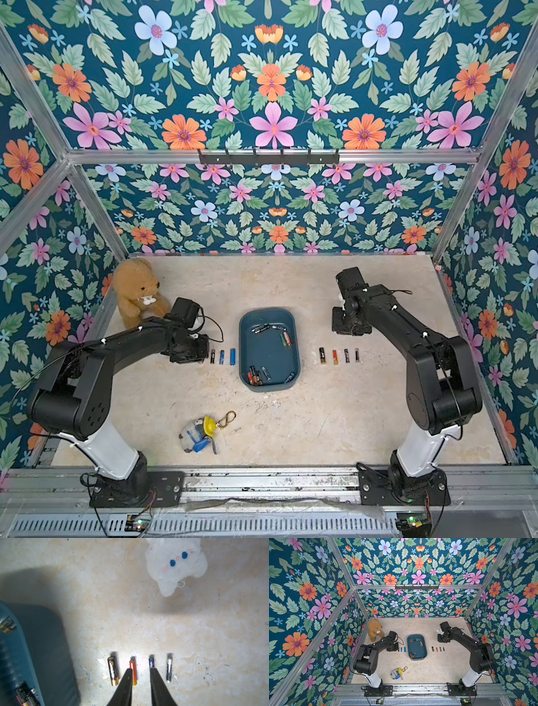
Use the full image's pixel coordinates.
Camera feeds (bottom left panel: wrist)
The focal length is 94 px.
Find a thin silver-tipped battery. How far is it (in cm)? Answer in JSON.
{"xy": [169, 669], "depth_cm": 16.3}
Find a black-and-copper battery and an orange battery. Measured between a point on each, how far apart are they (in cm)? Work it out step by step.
Black-and-copper battery: at (113, 671), depth ≈ 16.9 cm
Orange battery: at (133, 664), depth ≈ 16.8 cm
Difference in the image plane ≈ 3.8 cm
Depth difference = 16.9 − 16.8 = 0.1 cm
Distance = √(difference in the image plane² + depth difference²) = √(3.8² + 0.1²) = 3.8 cm
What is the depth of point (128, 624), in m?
0.168
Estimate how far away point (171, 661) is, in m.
0.161
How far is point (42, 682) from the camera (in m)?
0.126
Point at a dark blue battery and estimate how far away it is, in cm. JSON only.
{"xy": [151, 663], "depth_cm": 16.5}
